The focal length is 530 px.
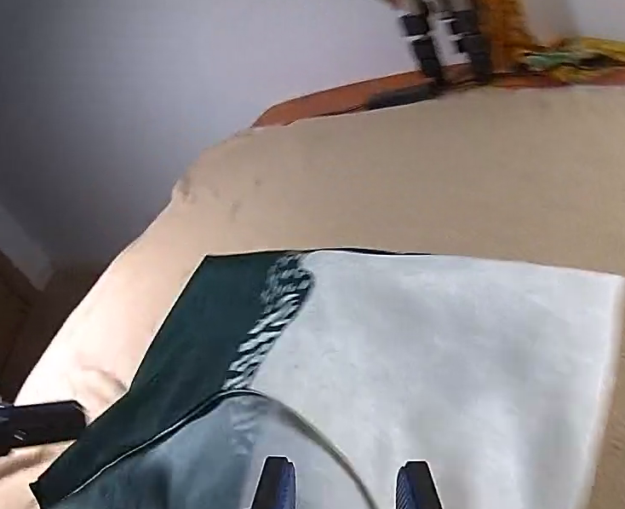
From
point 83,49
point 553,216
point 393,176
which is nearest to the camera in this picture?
point 553,216

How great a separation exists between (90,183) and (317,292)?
95.0 centimetres

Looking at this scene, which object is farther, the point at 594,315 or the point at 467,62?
the point at 467,62

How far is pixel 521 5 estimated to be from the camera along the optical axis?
41.5 centimetres

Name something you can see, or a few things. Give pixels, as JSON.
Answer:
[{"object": "folded teal-and-white fabric garment", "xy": [421, 384]}]

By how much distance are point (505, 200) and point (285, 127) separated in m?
0.309

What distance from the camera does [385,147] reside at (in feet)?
1.446

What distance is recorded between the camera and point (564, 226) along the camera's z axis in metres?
0.287

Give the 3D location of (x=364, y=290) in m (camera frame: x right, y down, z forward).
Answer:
(0.027, 0.018, 0.272)

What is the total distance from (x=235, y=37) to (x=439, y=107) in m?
0.296

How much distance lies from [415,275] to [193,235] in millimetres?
280

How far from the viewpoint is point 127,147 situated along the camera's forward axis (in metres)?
0.907

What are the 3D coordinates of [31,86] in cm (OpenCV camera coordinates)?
(-54.7, -35.2, 89.8)

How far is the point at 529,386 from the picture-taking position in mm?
221

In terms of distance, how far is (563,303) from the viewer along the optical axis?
24.6cm

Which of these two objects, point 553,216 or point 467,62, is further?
point 467,62

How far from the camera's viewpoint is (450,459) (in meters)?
0.202

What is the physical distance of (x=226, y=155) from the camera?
1.950ft
